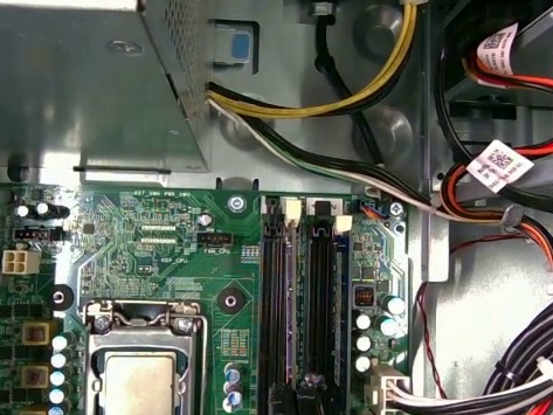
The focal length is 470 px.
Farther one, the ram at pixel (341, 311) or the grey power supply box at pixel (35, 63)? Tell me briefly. The ram, it's more distant.
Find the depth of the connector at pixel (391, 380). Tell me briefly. Close to 18.5 centimetres.
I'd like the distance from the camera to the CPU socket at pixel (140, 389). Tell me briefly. Its depth is about 19.3 centimetres.
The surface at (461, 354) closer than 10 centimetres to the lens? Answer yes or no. No
